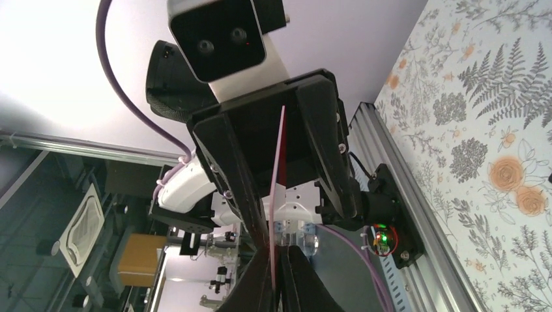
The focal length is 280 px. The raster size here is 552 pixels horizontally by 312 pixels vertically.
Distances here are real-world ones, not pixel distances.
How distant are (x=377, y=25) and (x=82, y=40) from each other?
61.5 centimetres

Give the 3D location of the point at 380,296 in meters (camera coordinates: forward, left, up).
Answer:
(0.507, -0.192, -0.257)

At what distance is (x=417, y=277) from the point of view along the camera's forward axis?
1.419ft

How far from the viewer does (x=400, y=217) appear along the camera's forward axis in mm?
481

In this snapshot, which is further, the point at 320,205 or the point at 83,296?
the point at 83,296

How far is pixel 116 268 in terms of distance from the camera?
161.66 inches

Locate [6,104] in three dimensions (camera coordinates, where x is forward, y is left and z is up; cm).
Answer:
(68.6, 66.0, 12.6)

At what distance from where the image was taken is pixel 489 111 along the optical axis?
359 millimetres

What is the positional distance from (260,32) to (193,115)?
0.064 meters

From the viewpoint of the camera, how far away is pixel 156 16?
1.776 ft

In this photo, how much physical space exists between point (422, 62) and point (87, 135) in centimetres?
83.1

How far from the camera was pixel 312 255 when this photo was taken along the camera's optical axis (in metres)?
0.889

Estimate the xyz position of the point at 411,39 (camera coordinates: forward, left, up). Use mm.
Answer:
(548, -267, 230)

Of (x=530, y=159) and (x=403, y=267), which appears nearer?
(x=530, y=159)

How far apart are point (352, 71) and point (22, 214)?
3864 millimetres

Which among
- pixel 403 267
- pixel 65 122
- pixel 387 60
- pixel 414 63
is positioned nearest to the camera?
pixel 403 267

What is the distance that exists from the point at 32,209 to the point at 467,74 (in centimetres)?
413.6

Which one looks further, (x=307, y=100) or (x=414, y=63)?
(x=414, y=63)

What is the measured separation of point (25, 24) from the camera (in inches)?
21.74

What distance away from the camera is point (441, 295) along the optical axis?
38.4cm

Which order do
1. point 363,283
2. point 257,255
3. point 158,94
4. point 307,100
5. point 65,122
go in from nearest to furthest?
point 257,255 → point 307,100 → point 158,94 → point 363,283 → point 65,122

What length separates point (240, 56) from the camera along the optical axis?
0.509ft

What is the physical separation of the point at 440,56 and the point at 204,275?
12.674 feet
